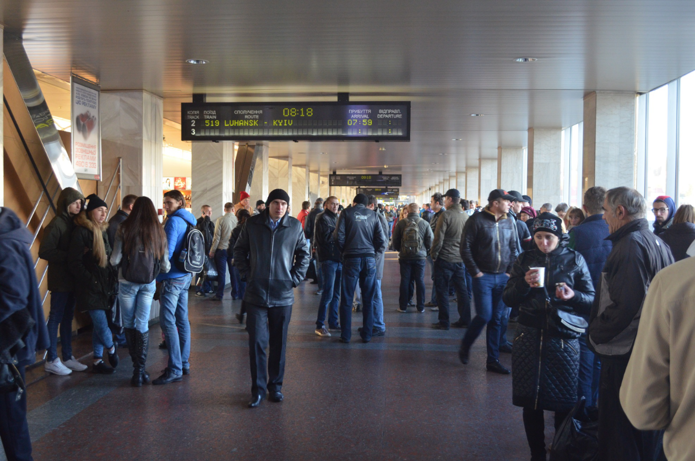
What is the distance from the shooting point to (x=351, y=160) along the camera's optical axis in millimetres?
25000

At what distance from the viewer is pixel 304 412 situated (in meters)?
4.46

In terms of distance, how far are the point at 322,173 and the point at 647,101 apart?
24.0 m

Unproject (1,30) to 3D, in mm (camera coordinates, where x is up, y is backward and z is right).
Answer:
(2300, -6281, -3976)

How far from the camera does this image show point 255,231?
4.80 metres

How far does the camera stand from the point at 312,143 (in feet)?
59.7

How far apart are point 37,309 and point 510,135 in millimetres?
14191

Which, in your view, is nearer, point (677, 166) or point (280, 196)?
point (280, 196)

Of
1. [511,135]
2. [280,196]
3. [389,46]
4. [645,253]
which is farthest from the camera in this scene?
[511,135]

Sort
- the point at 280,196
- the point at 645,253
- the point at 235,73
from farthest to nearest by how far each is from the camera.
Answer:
the point at 235,73 > the point at 280,196 > the point at 645,253

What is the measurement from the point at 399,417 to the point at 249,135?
616cm

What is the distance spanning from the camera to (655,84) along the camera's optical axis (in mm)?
9039

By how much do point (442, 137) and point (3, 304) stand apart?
14510mm

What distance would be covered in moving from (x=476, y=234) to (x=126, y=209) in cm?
411

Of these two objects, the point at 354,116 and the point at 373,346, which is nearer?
the point at 373,346

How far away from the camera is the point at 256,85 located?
9.32m

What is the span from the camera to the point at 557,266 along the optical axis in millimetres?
3607

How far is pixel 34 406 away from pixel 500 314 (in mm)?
4489

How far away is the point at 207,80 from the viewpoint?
902 cm

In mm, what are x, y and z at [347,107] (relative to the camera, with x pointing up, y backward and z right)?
(2065, -9172, -5)

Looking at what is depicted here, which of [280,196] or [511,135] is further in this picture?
[511,135]

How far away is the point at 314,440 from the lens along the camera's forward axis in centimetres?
389

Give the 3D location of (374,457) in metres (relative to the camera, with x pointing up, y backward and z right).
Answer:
(-1.51, -3.64, 0.18)
